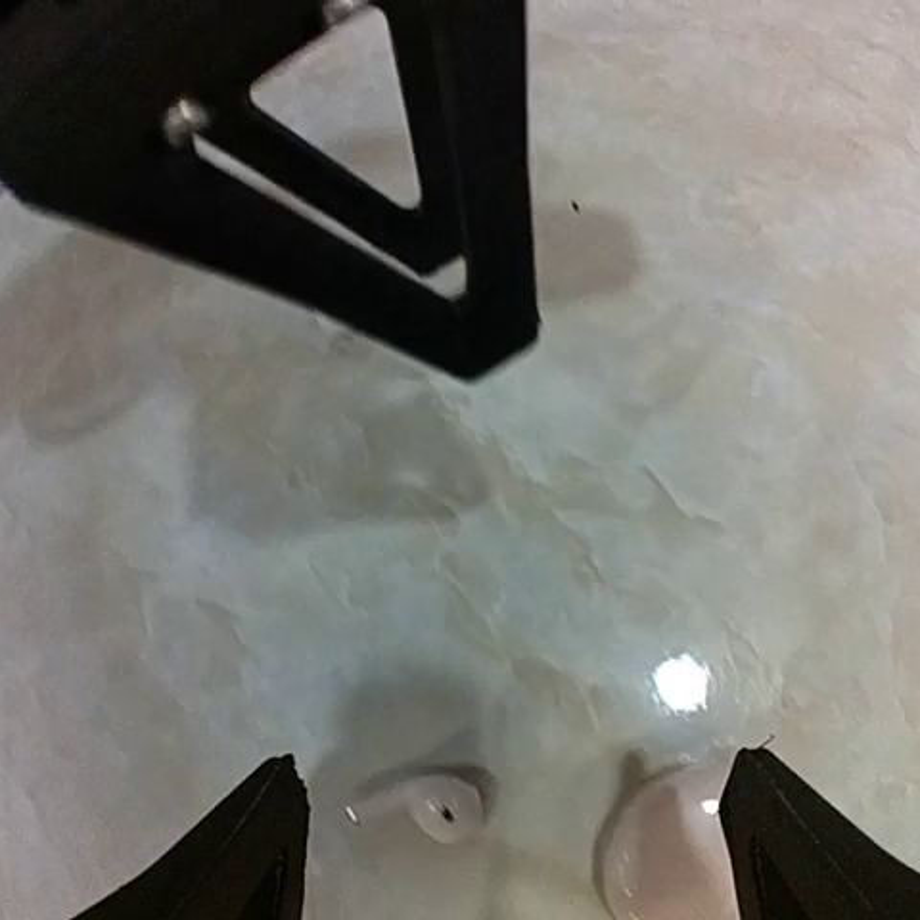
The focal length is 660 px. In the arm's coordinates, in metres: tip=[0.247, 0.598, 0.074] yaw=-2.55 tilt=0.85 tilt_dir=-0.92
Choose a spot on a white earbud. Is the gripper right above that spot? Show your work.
White earbud: pixel (443, 804)
Where the gripper would land: (533, 769)
Offset right in the picture ≈ -0.022 m
Offset up in the picture ≈ -0.009 m
Picture right, in the arm's axes = (cos(yaw), sin(yaw)) = (cos(-2.55), sin(-2.55)) = (-0.830, -0.558)
Picture up, in the arm's axes = (-sin(yaw), cos(yaw)) = (0.558, -0.830)
Move = offset right × picture right + offset up × picture up = -0.022 × (-0.830, -0.558) + (-0.009) × (0.558, -0.830) = (0.013, 0.020) m
Target = tip + move = (0.247, 0.598) + (0.013, 0.020) = (0.260, 0.618) m
Length of the move = √(0.013² + 0.020²) = 0.024 m
Lined up (within 0.02 m)? 0.024 ≥ 0.02, so no
